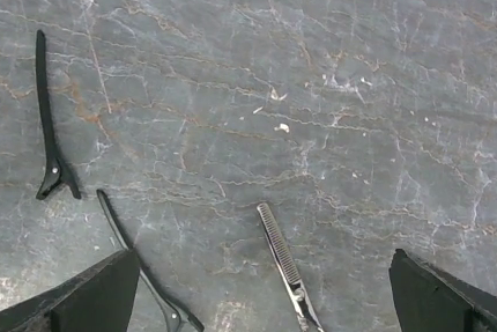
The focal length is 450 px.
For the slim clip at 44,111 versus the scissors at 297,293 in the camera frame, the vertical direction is up.
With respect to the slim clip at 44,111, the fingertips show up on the right side of the frame.
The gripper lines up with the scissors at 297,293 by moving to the right.
